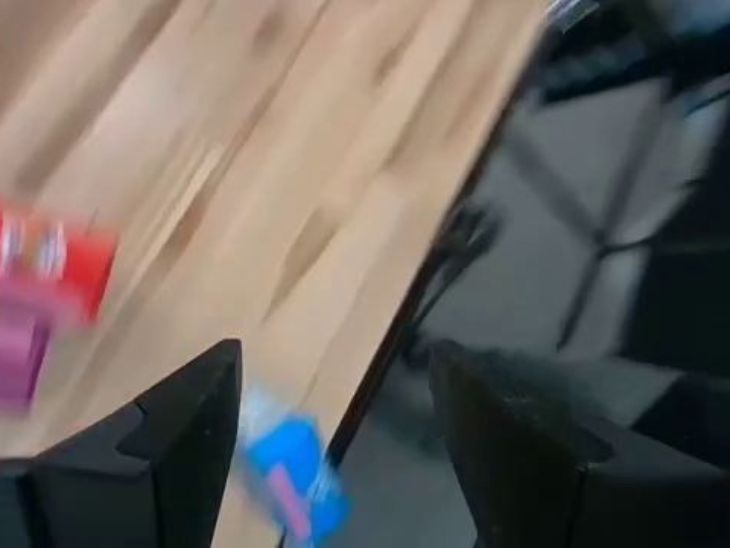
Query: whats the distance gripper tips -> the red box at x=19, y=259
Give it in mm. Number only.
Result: 175
